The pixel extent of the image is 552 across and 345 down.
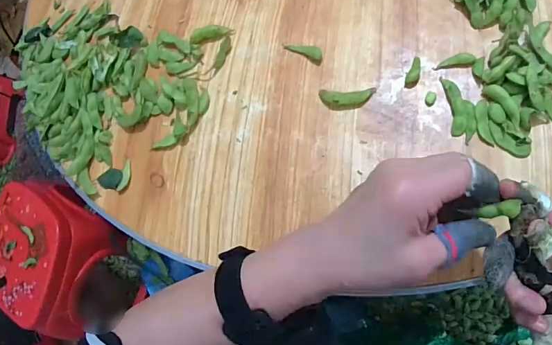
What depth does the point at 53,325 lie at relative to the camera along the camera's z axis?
82.7 cm

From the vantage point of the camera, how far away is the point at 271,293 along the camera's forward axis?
0.259 metres

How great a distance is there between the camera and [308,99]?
39.8 centimetres

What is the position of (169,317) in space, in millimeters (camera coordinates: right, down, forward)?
(-75, 93, 268)

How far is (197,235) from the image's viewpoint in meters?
0.396

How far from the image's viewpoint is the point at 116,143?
0.450 m

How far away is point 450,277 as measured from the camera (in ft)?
1.049

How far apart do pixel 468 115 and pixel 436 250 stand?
0.553 feet

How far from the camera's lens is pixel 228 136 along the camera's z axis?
1.352ft

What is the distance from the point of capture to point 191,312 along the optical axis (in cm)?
26.9

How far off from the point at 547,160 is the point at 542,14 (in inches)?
6.45

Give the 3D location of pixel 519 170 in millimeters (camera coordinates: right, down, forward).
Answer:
(211, -4, 329)

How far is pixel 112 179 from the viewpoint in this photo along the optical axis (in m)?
0.428

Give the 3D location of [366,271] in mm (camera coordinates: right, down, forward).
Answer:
(52, 57, 238)
